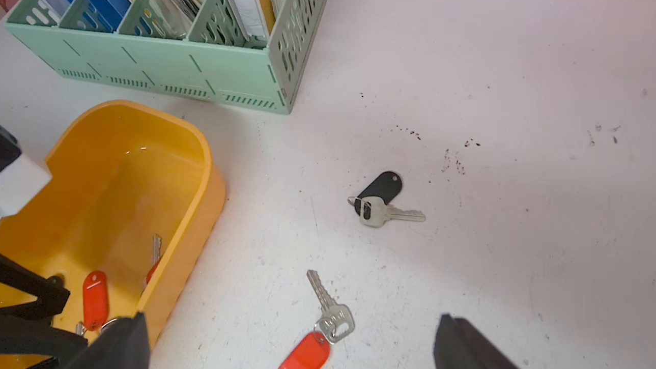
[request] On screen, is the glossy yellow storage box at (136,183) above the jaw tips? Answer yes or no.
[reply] Yes
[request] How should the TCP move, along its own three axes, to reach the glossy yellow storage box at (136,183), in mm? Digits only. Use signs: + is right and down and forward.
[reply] -173, 108, 242
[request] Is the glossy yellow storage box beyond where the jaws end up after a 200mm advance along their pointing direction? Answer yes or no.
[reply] Yes
